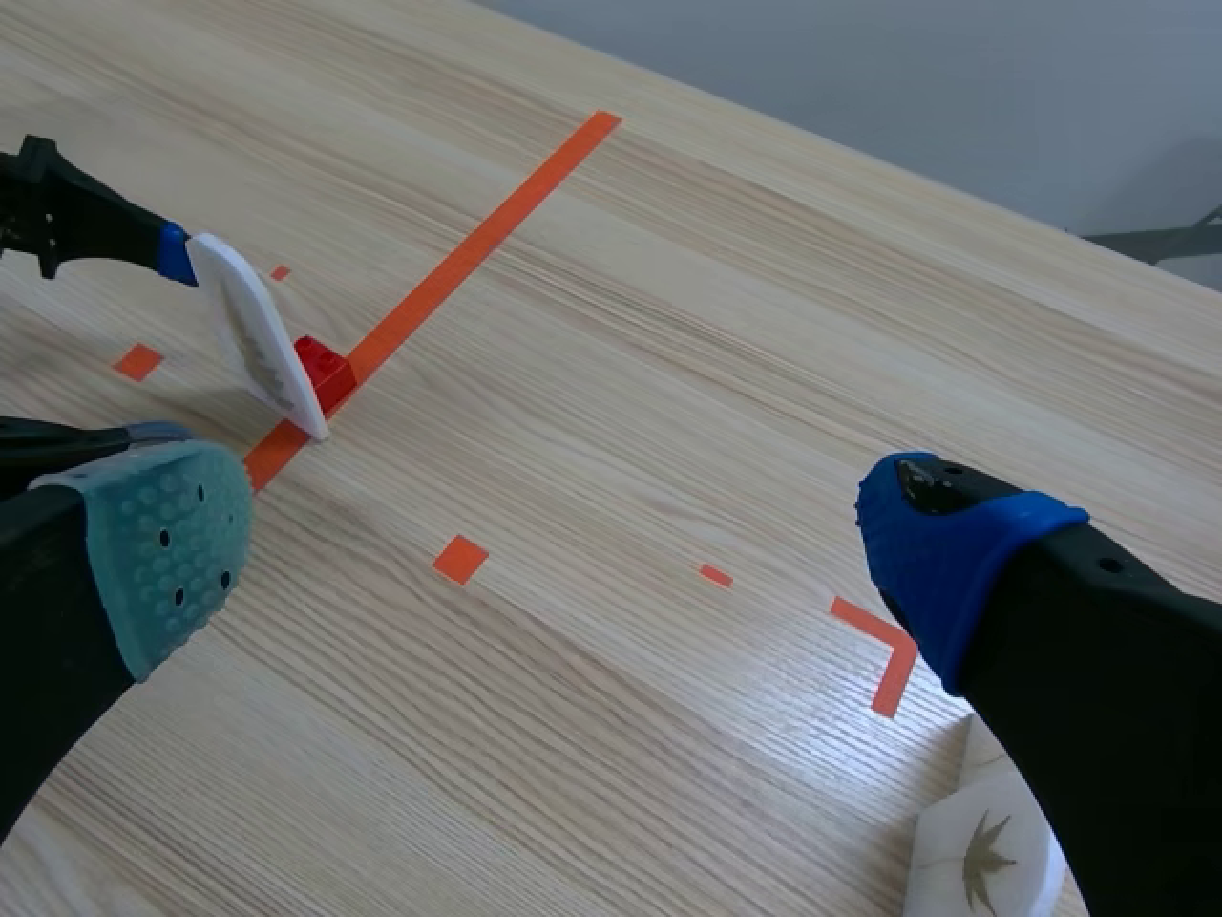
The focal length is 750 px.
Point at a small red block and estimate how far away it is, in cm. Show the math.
Position in the image: (329, 371)
Edges: (316, 341), (342, 400)
Apparent size = √((342 − 316)² + (400 − 341)²) = 64 px
True size ≈ 3.3 cm
Distance from the camera = focal length × true size / apparent size = 750 × 3.3 / 64 = 38.7 cm
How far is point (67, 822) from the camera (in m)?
0.29
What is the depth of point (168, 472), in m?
0.09
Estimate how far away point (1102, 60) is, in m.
1.08
